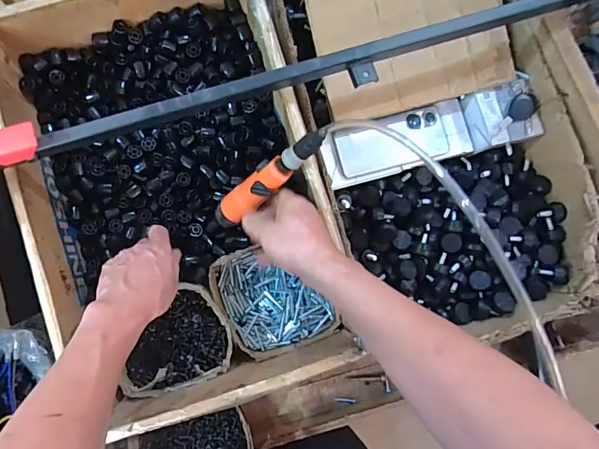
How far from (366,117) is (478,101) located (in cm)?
17.3

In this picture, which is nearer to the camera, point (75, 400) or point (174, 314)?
point (75, 400)

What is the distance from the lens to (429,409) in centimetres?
37.7

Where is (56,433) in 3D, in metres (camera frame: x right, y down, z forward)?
(-0.190, 0.162, 0.320)

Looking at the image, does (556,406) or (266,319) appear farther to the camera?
(266,319)

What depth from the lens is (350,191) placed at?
63.9 centimetres

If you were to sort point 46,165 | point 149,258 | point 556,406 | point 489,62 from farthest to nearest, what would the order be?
point 489,62
point 46,165
point 149,258
point 556,406

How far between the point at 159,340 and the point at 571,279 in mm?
566

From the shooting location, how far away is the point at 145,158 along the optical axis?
1.940 ft

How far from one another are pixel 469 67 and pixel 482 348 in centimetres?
40.6

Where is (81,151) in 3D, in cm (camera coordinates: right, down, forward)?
(-31.9, -10.6, 58.7)

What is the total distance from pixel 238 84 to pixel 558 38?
0.421 m

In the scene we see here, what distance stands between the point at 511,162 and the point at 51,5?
2.202 feet

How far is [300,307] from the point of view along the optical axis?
61.3cm

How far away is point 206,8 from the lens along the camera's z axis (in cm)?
59.1

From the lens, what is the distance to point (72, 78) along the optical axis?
57.2 cm

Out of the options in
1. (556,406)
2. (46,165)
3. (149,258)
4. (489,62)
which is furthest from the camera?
(489,62)

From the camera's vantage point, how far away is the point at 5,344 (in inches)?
17.76

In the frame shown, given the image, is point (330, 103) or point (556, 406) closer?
point (556, 406)

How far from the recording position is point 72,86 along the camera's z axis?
568 mm

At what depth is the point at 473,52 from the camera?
60.8 centimetres

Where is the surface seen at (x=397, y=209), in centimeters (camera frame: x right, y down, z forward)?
(13.6, -2.3, 63.1)

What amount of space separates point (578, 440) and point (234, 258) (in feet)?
1.305
